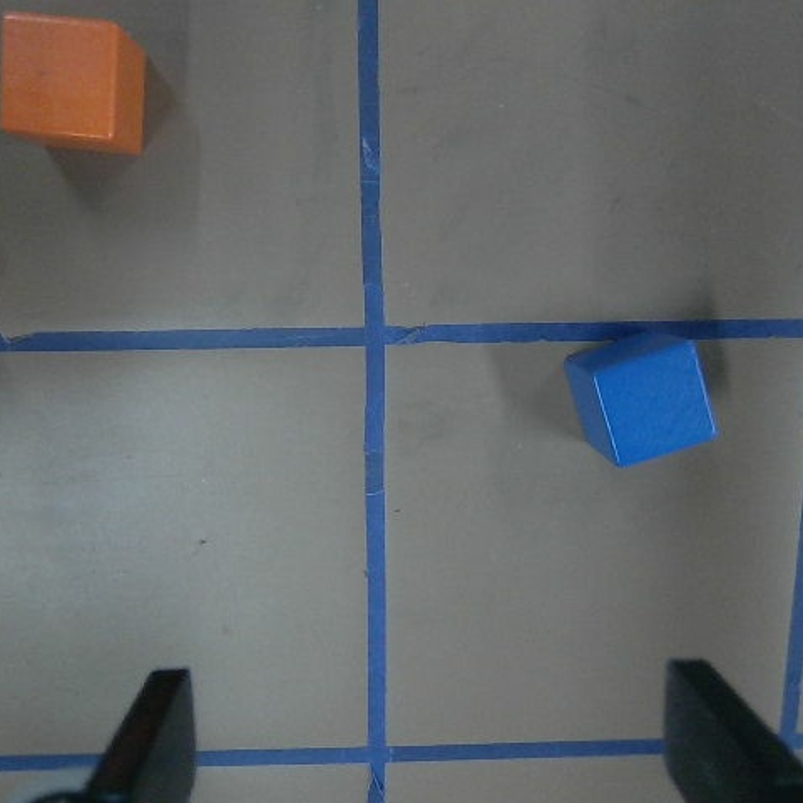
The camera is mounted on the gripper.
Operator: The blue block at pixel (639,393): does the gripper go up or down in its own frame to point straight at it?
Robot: up
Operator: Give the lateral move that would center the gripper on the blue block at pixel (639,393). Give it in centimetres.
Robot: right 11.2 centimetres
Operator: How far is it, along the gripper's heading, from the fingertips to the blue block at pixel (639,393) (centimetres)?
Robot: 20.2 centimetres
